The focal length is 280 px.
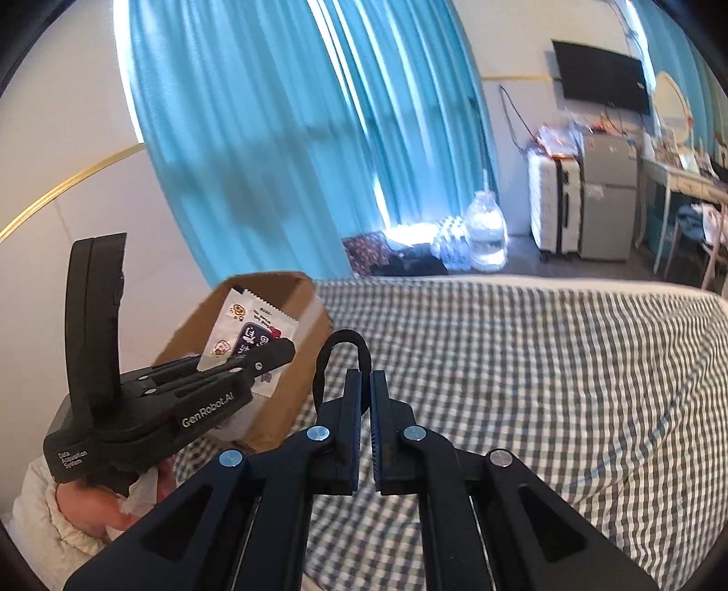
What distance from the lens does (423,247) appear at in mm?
1813

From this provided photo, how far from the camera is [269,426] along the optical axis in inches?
13.95

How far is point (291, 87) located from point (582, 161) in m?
1.612

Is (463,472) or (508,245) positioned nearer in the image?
(463,472)

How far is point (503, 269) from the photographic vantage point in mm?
1503

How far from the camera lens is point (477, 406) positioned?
329 mm

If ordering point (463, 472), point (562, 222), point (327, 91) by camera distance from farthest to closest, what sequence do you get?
point (327, 91)
point (562, 222)
point (463, 472)

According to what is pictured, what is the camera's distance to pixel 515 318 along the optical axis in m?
0.406

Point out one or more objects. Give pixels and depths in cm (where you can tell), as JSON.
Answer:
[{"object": "open cardboard box", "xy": [296, 291], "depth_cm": 41.5}, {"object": "sachet", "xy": [248, 327]}]

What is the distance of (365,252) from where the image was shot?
5.736 feet

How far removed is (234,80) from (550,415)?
1.420 meters

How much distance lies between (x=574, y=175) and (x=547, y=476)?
151.7 centimetres

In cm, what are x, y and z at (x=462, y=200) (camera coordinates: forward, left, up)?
(186.0, -71.6, 76.6)

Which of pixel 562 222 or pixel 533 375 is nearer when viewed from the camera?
pixel 533 375

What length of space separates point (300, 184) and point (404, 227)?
108.3 cm

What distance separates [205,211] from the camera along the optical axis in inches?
33.12

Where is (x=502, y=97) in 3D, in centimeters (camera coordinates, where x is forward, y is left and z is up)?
(123.7, -86.3, 130.5)

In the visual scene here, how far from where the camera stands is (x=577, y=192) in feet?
3.620
